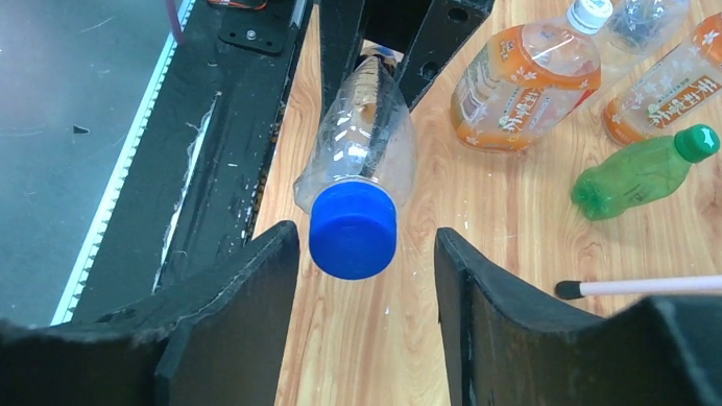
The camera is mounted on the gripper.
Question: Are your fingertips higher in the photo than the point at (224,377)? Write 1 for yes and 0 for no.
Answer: 1.

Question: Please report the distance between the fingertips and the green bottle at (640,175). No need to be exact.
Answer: 38 cm.

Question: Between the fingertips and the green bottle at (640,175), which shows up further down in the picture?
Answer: The fingertips.

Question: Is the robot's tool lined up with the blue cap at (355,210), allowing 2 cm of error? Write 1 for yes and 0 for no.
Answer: 1

